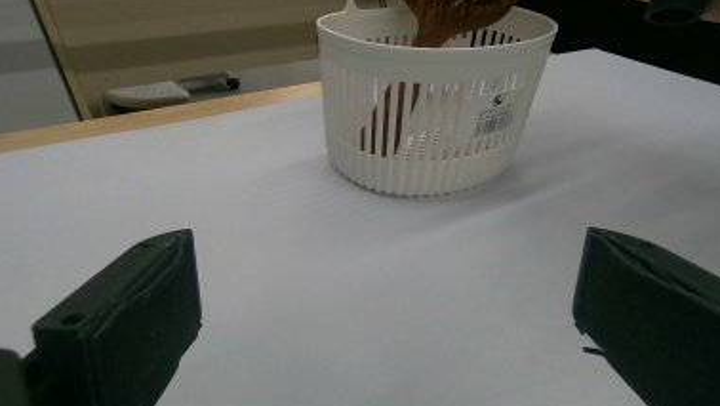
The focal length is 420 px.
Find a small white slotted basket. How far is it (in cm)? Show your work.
Position in the image: (442, 147)
Endpoints: (322, 89), (529, 108)
Span in the image = √((529 - 322)² + (108 - 89)²) = 208 px
Actual span ≈ 13.8 cm
Distance = focal length · actual span / span in the image = 420 · 13.8 / 208 = 27.9 cm
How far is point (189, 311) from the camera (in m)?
0.084
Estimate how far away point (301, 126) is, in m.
0.380
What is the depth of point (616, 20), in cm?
95.4
